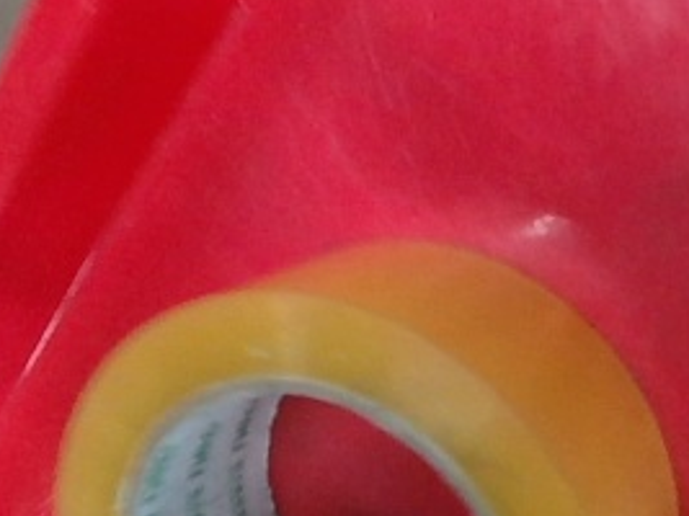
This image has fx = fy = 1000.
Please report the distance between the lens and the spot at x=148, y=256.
239 millimeters

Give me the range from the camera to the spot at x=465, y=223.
198 millimeters

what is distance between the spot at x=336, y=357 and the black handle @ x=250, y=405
I can't tell, because I don't see any black handle.

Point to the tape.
x=602, y=424

